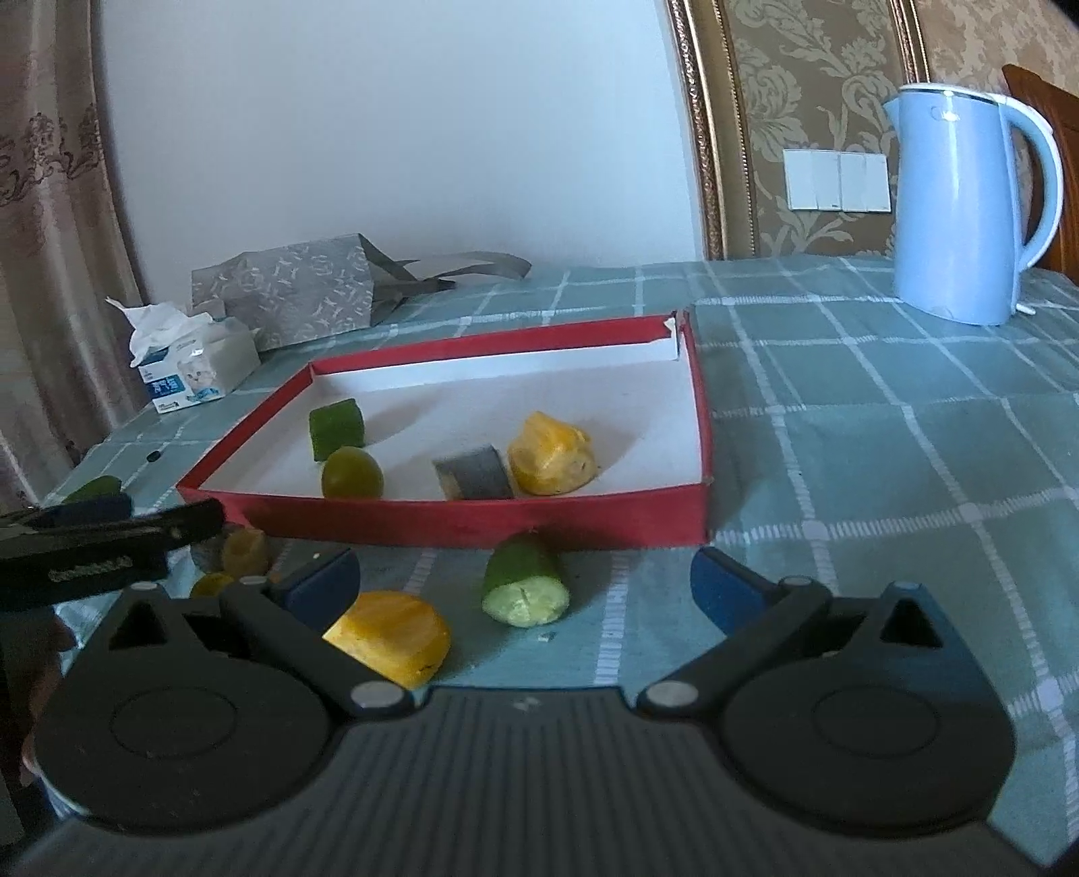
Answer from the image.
[request] If a lidar swept both from the same distance, which of the tissue box at (x=196, y=370) or the green fruit at (x=526, y=591) would it hit with more beams?
[reply] the tissue box
[request] Which one is the better candidate to cover up the other by being placed over it, the tissue box at (x=196, y=370) or the green fruit at (x=526, y=591)?
[reply] the tissue box
